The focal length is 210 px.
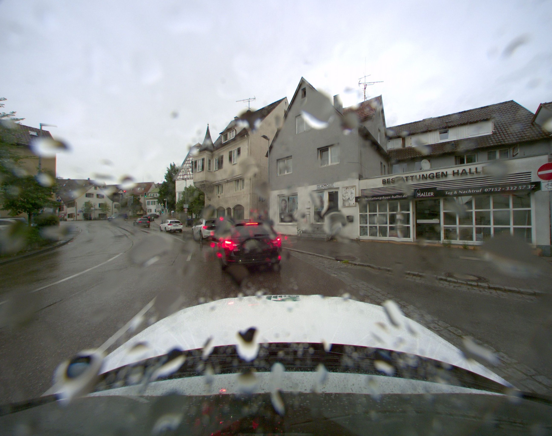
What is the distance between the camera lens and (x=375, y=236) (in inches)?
453

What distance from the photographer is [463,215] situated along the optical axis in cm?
955

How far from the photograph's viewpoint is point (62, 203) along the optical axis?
1304 centimetres

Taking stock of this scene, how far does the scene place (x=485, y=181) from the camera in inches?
352

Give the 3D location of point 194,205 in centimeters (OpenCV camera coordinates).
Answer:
(-1429, -188, 3441)

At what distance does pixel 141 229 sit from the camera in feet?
92.7

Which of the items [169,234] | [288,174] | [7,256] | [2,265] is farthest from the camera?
[169,234]

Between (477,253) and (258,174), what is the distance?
16.5m

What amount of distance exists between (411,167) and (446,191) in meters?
11.5

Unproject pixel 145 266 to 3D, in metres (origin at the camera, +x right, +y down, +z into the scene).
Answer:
(-4.43, 1.60, 6.81)

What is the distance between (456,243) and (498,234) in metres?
1.49

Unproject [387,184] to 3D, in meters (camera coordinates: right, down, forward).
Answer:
(6.00, -1.81, 11.55)

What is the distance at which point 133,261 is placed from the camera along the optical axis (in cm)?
768

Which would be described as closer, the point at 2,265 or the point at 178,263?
the point at 178,263

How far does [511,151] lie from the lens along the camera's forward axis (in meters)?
15.7

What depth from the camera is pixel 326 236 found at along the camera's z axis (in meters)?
12.0

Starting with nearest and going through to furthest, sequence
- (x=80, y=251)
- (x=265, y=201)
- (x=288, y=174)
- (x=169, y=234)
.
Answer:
(x=80, y=251)
(x=288, y=174)
(x=265, y=201)
(x=169, y=234)

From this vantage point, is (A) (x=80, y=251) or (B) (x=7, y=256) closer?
(B) (x=7, y=256)

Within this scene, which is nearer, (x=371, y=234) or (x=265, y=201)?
(x=371, y=234)

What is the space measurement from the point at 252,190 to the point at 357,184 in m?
10.1

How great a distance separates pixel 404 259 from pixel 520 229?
19.6 feet

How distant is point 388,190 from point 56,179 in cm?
1932

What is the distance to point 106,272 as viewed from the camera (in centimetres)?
619
